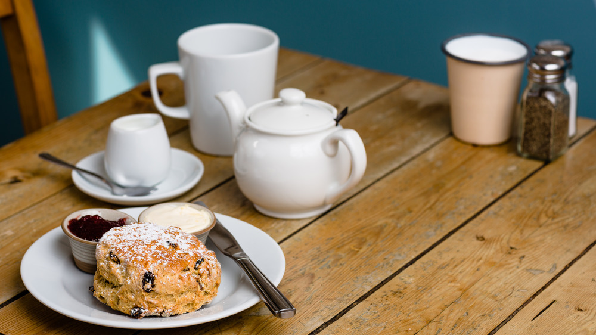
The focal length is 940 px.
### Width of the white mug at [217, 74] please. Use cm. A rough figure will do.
12

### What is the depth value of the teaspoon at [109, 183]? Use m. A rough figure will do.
0.85

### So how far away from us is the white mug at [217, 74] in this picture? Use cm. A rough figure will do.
90

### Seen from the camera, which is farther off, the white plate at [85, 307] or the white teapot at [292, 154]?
white teapot

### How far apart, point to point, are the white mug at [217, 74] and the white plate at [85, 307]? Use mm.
305

